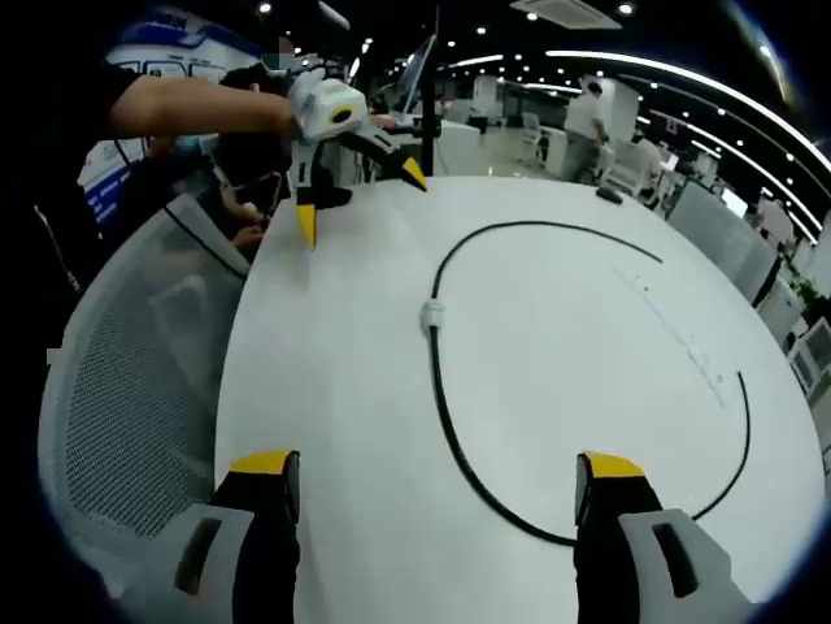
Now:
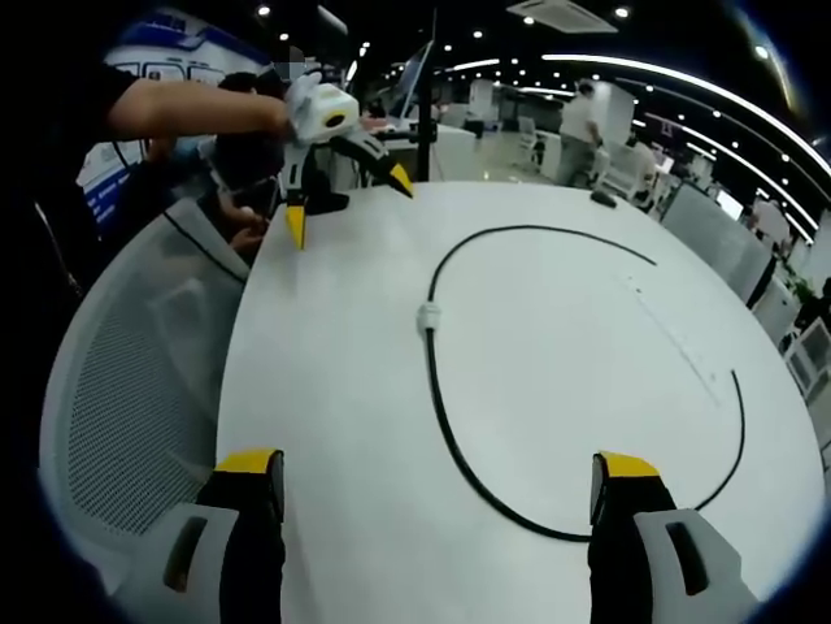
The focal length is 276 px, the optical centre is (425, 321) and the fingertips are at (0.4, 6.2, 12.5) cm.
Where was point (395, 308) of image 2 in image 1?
[399, 304]
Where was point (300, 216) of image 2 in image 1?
[311, 214]
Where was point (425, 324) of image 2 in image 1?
[429, 322]
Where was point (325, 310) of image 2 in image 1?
[331, 306]
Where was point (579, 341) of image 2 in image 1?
[587, 341]
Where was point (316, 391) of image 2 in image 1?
[322, 389]
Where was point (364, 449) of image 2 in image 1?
[372, 448]
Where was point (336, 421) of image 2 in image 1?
[344, 419]
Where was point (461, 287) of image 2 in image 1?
[466, 283]
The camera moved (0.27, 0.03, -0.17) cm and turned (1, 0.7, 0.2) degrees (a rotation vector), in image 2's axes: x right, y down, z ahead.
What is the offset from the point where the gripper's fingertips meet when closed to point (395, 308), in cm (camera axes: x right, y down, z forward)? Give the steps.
Match in image 1: (399, 304)
Lens distortion: small
With the camera's turn undone = (399, 304) rotated by (-1, -0.7, -0.2) degrees = (396, 309)
Parallax in x = 396 - 395 = 1 px, too small to triangulate
Estimated depth ≈ 31.2 cm
Right of the camera = (x - centre x) × depth / focal length = (395 - 425) × 31.2 / 276 = -3.4 cm
Down from the camera = (y - centre y) × depth / focal length = (308 - 321) × 31.2 / 276 = -1.5 cm
Offset = (right, down, depth) - fingertips = (-3.4, -1.5, 31.2) - (0.4, 6.2, 12.5) = (-3.8, -7.7, 18.7) cm
Between the fingers? no
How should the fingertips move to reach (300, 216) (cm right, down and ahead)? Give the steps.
Match in image 1: (311, 214)
Lens distortion: too large to triangulate
Estimated depth ≈ 26.8 cm
Right of the camera ≈ -13.8 cm
Down from the camera ≈ -11.7 cm
Offset = (right, down, depth) - fingertips = (-13.8, -11.7, 26.8) - (0.4, 6.2, 12.5) = (-14.2, -17.9, 14.3) cm
Between the fingers? no
